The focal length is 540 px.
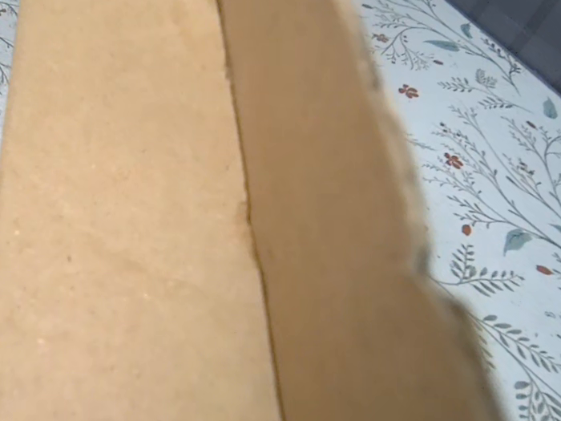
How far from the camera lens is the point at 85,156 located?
9.4 centimetres

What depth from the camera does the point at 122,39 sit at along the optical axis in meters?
0.109

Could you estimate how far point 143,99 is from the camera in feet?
0.338

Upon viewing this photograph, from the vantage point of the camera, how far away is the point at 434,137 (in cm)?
45.8

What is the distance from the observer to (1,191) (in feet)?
0.288

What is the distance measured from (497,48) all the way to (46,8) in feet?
1.770

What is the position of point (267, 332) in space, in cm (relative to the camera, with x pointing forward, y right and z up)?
(8.5, -0.3, -1.8)

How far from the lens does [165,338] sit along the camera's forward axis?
3.21 inches

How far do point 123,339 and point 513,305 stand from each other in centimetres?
33.2

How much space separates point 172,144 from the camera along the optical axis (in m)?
0.099

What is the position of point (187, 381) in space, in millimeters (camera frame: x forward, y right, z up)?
(79, -14, -24)

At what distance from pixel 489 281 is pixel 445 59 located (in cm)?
23.2

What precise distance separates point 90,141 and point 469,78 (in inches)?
19.07

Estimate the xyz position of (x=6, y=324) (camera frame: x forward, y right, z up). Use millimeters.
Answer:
(77, -43, -17)

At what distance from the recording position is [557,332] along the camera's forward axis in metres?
0.369

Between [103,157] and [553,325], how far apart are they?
342 mm

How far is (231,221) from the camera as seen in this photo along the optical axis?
93 mm

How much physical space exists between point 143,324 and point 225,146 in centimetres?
3.6
